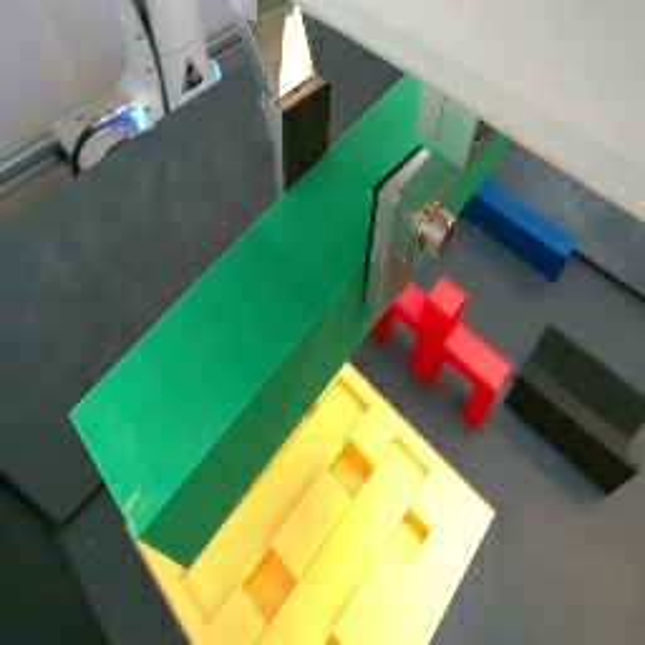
### Where along the depth axis is the surface at (490,530), counting from the camera in mm? No need to be exact. Leave out the unit.
390

### Say the depth of the surface at (331,467). Give it in mm. No need to be exact. Leave out the unit.
381

### Tell me if the surface at (490,288) is beyond 400 millimeters from the camera.
yes

### Please report the distance between the lens and the surface at (479,296). Give it in mm. No need to be exact. Leave out the unit.
527

### Who is nearer to the camera, the surface at (159,84) or the surface at (280,61)?
surface at (280,61)

### If I'm looking through this camera, how far away is the surface at (18,361) in mm? No need to be exact. Leave out the unit.
367

### Taking depth into account, what's the distance between the surface at (479,296) and the surface at (159,84) in mm? No need to be exact. Leave out the unit.
493

